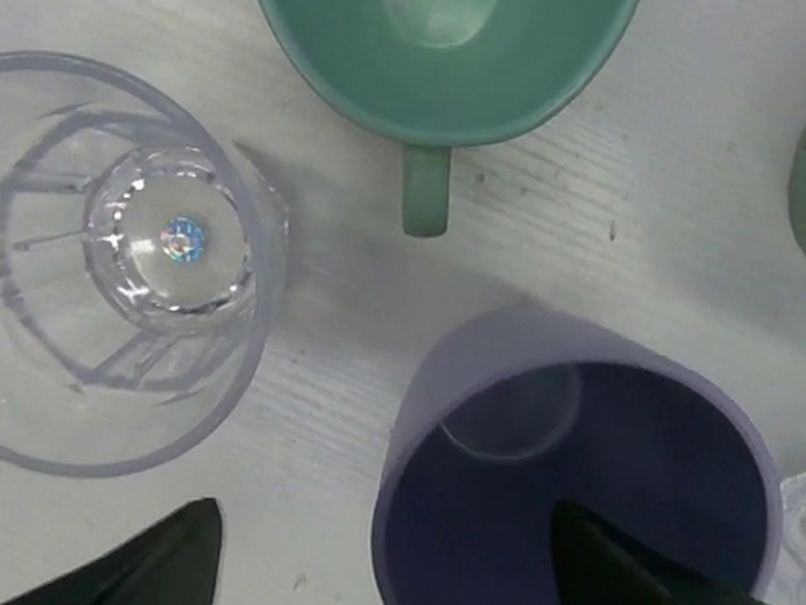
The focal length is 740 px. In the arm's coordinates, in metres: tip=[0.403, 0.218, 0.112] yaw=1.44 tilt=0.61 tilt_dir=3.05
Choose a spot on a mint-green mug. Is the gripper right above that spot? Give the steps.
Mint-green mug: pixel (438, 47)
Going straight down, the gripper lands at: (382, 500)
Offset right in the image ≈ 0.013 m
Offset up in the image ≈ 0.100 m
Image right, in the arm's axes = (cos(yaw), sin(yaw)) = (cos(1.44), sin(1.44)) = (0.130, 0.991)
Image up, in the arm's axes = (-sin(yaw), cos(yaw)) = (-0.991, 0.130)
Move = offset right × image right + offset up × image up = 0.013 × (0.130, 0.991) + 0.100 × (-0.991, 0.130) = (-0.097, 0.026) m
Target = tip + move = (0.403, 0.218) + (-0.097, 0.026) = (0.306, 0.244) m
Length of the move = √((-0.097)² + 0.026²) = 0.100 m
Lined up (within 0.02 m)? 0.100 ≥ 0.02, so no
